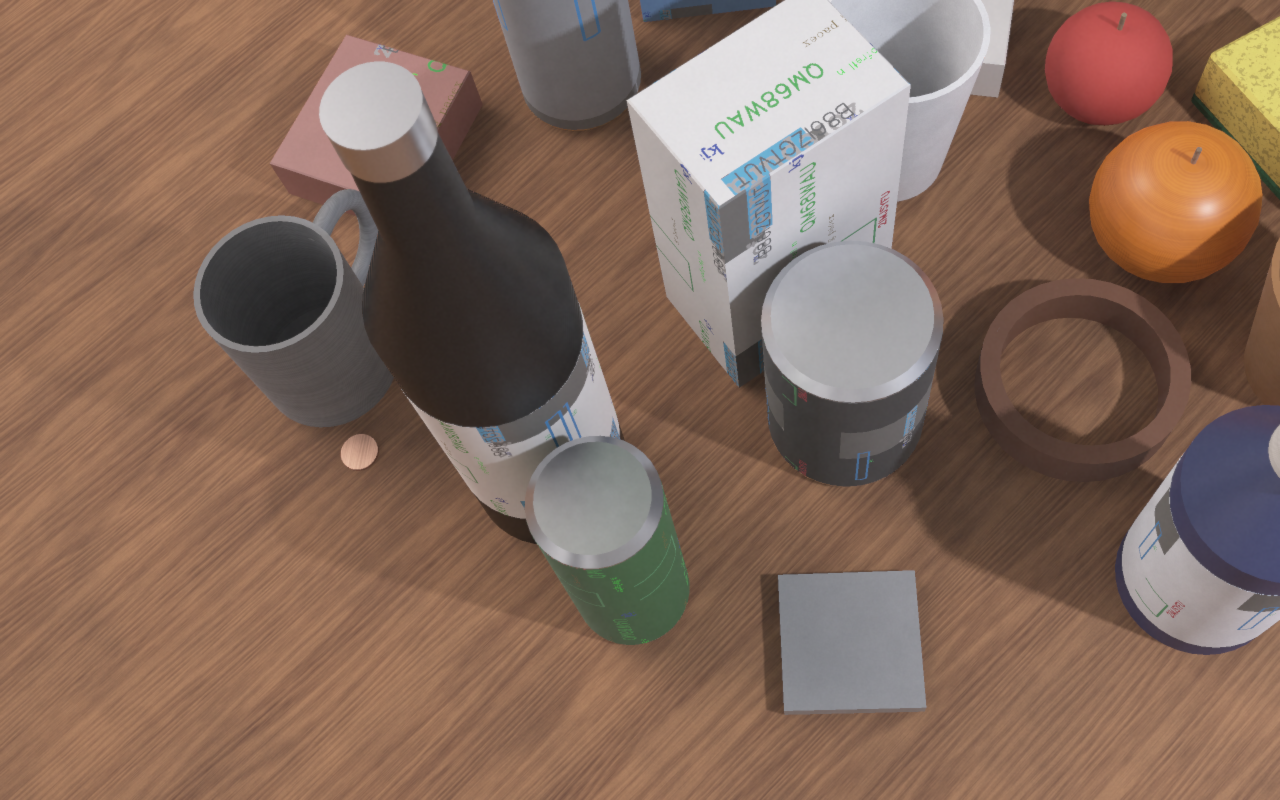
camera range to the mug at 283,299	68cm
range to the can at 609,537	50cm
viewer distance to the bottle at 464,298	45cm
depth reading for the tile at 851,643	60cm
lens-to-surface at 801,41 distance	53cm
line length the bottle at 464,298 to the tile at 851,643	26cm
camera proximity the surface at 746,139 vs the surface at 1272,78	the surface at 746,139
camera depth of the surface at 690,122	52cm
